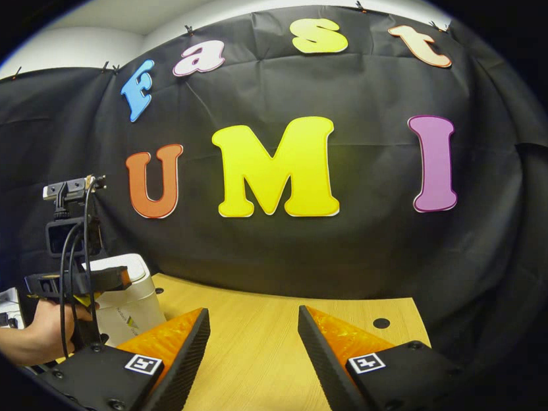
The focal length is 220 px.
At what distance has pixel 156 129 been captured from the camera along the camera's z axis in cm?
70.0

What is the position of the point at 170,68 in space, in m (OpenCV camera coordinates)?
(-0.429, -0.699, 0.654)

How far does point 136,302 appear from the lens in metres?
0.32

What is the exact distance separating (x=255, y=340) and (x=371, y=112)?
796 millimetres

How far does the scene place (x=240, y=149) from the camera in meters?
0.61

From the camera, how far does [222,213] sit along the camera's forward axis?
661 millimetres

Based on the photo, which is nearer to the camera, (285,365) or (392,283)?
(285,365)

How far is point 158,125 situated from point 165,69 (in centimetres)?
33.5

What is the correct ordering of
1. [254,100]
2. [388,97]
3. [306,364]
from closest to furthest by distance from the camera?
[306,364], [388,97], [254,100]

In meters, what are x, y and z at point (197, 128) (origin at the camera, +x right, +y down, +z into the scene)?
(-0.251, -0.300, 0.640)

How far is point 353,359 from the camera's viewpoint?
0.215ft

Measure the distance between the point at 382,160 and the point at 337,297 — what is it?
0.53 meters

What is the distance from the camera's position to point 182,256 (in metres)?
0.74

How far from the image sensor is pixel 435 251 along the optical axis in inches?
20.24

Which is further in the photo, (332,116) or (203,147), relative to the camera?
(203,147)

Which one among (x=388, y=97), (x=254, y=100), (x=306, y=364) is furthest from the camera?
(x=254, y=100)

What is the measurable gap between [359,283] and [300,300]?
0.22m

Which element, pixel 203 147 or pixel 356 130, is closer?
pixel 356 130

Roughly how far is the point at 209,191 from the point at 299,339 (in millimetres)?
588

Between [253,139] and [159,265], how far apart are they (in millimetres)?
717

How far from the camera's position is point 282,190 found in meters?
0.60

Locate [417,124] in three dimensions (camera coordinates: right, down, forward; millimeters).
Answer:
(413, -263, 455)

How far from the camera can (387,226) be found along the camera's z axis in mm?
540
